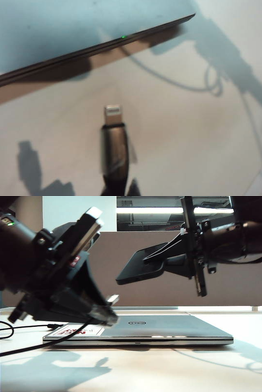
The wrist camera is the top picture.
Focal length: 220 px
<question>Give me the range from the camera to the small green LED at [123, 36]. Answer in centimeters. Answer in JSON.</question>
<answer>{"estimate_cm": 18.9}</answer>
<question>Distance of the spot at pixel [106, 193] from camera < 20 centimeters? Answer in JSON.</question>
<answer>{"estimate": true}</answer>
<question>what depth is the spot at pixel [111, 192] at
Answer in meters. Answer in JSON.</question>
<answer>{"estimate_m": 0.087}</answer>
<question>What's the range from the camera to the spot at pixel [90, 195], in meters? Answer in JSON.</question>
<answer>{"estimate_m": 0.154}</answer>
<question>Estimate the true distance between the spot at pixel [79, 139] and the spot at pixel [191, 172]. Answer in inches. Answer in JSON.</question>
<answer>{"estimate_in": 4.3}</answer>
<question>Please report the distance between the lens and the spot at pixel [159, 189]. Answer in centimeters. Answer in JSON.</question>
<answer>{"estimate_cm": 18.0}</answer>
